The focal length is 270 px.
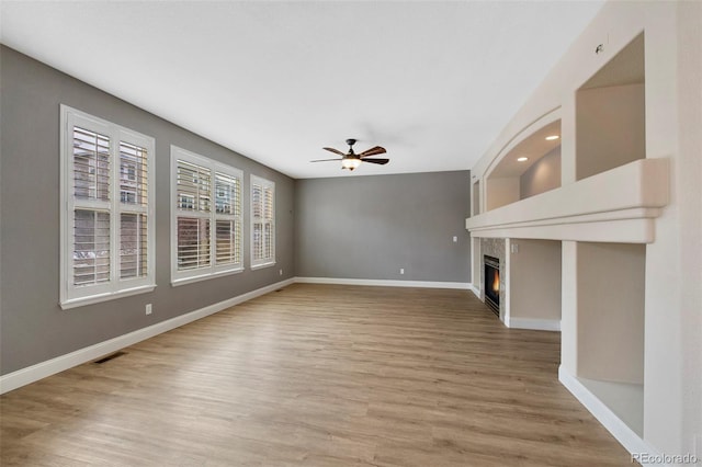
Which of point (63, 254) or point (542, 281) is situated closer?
point (63, 254)

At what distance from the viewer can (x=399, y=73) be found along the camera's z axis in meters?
2.65

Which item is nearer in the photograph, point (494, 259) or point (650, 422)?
point (650, 422)

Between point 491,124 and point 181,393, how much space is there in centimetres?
487

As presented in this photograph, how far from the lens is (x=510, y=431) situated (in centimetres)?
186

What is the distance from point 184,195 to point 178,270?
1.15 m

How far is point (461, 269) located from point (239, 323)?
5.31 meters

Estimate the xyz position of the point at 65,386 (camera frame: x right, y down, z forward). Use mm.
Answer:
(-2588, 1386, 2424)

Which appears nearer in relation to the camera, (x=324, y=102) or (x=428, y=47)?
(x=428, y=47)

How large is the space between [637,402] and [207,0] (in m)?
4.17

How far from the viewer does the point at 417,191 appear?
717 centimetres

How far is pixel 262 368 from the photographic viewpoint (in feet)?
9.11

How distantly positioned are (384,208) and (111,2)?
615 cm

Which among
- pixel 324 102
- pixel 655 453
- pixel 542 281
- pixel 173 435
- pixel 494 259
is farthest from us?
pixel 494 259

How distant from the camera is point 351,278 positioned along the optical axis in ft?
24.7

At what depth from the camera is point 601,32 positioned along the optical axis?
1.86 m

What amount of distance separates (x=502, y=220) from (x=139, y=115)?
5.03 m

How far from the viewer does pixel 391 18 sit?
77.4 inches

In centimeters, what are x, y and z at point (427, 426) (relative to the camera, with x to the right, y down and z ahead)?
(55, 138, 191)

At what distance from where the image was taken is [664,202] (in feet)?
4.45

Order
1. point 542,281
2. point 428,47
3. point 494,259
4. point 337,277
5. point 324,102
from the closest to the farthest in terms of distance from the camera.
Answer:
point 428,47 → point 324,102 → point 542,281 → point 494,259 → point 337,277

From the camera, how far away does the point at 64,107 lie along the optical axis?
269 centimetres

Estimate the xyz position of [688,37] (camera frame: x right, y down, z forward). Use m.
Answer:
(1.59, -0.92, 1.26)
